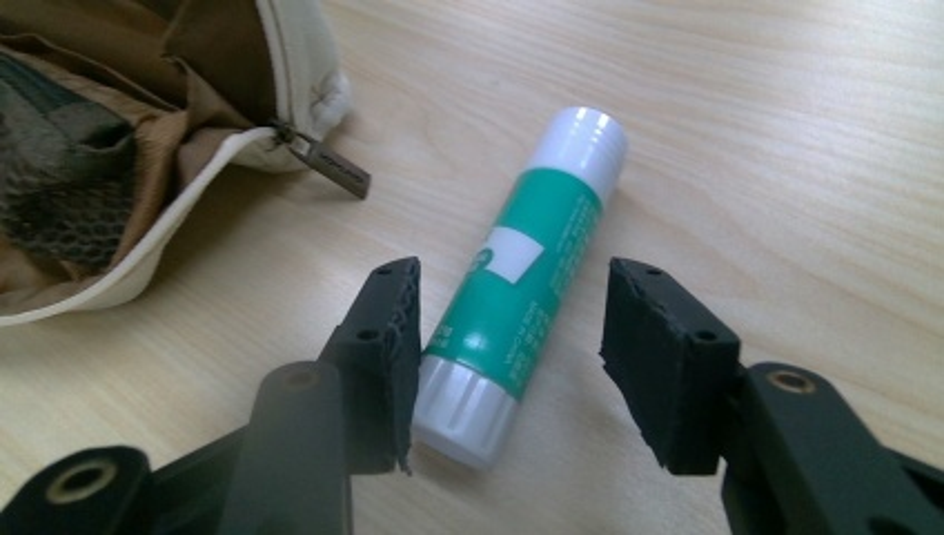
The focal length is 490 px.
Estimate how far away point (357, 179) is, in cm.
15.4
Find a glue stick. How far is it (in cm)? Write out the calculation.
Position in the image: (524, 288)
Opposite edges: (472, 262), (560, 300)
Span in the image = √((560 − 472)² + (300 − 262)²) = 96 px
True span ≈ 2.3 cm
Depth = focal length × true span / span in the image = 490 × 2.3 / 96 = 11.7 cm
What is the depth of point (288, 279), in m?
0.141
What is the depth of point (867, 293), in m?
0.134
